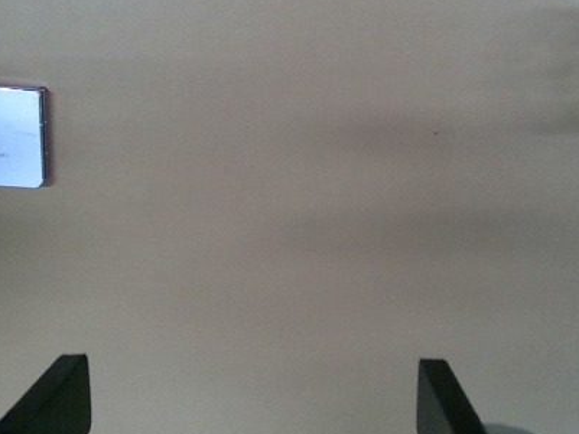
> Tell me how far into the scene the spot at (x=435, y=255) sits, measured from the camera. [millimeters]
519
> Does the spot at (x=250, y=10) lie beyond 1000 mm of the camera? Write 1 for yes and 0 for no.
0
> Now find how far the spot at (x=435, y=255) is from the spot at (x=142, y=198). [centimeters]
27.2
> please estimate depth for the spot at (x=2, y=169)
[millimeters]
472
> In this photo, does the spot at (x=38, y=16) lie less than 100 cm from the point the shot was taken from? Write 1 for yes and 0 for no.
1
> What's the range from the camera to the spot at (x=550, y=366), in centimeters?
56.2
